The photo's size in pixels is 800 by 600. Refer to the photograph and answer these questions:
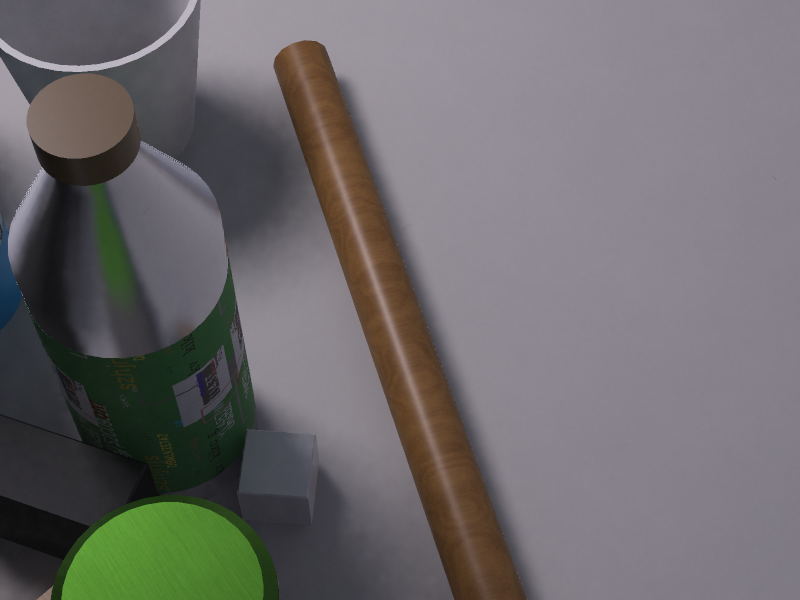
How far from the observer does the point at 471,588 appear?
0.547m

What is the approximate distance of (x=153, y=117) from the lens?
62.8cm

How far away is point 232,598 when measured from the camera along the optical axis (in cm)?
44.2

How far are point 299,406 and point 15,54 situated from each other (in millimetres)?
174

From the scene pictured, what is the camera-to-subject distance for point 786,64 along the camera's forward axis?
2.289 ft

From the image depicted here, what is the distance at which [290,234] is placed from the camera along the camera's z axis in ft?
2.137

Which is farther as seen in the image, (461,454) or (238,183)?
(238,183)

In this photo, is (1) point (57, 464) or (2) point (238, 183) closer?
(1) point (57, 464)

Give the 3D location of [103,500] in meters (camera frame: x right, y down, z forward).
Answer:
(-0.103, 0.070, 0.538)

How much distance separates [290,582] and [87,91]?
0.218 m

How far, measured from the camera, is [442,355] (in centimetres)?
62.1

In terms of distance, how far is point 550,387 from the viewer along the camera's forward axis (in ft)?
2.014

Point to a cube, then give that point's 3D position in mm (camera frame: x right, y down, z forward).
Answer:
[278, 477], at (-44, 65, 566)

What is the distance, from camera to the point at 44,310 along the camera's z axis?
0.471 meters

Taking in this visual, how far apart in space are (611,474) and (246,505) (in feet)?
0.461

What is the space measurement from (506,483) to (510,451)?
0.014m

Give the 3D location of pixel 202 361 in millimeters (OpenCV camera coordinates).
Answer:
(-65, 20, 508)

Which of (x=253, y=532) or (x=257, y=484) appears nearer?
(x=253, y=532)
